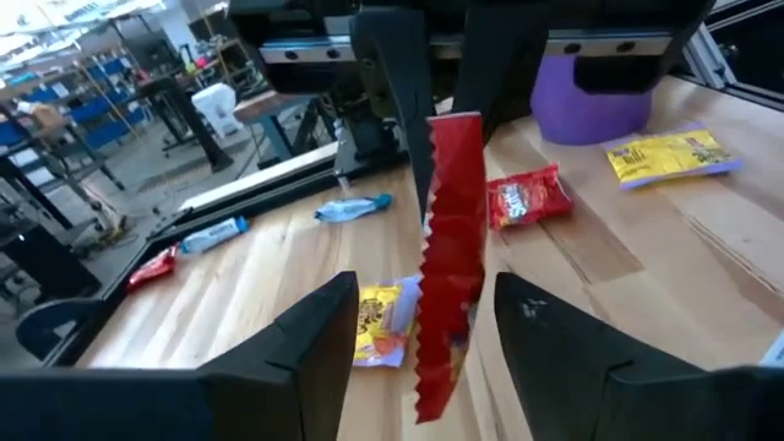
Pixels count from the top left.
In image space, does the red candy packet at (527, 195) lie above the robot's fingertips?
yes
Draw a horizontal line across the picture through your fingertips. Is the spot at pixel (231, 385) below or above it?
below
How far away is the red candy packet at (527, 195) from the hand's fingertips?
around 0.270 metres
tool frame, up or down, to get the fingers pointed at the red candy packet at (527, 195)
down
